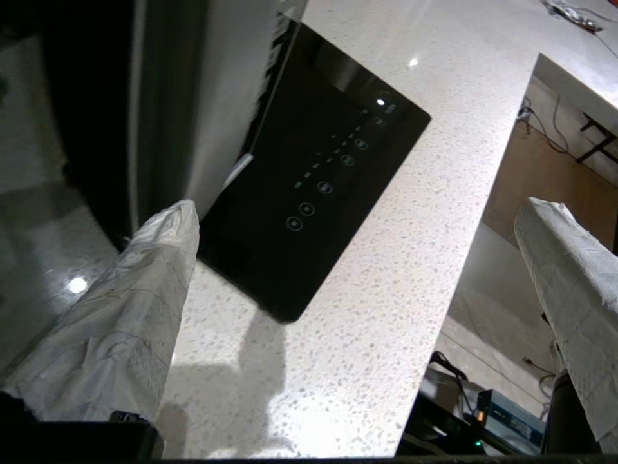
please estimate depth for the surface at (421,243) 14.3 in
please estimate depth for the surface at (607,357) 3.1 in
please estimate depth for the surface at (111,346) 3.1 in
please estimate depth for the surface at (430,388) 37.1 in
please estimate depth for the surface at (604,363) 3.1 in
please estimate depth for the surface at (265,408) 10.0 in
